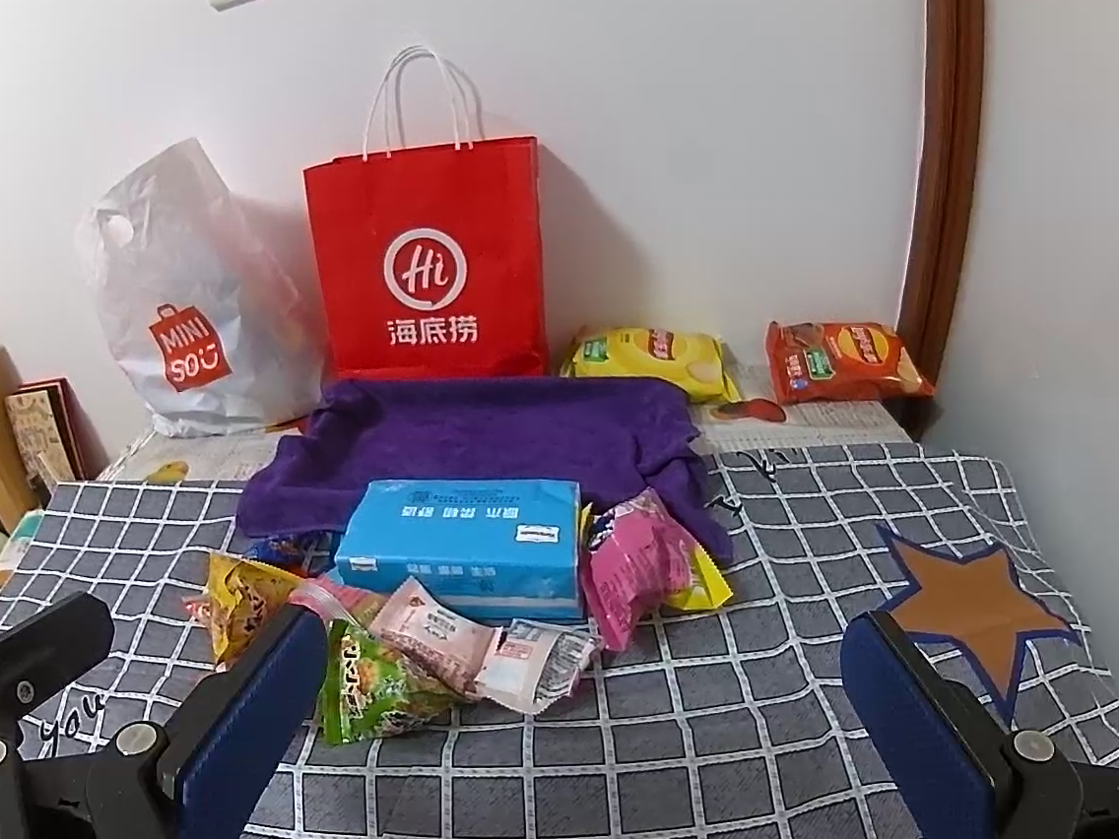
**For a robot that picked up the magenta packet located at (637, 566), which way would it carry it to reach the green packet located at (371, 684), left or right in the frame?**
Left

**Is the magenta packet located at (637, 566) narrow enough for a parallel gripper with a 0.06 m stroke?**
No

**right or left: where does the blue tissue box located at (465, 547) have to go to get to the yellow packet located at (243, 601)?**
Left

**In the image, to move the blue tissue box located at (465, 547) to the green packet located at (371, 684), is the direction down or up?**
Down

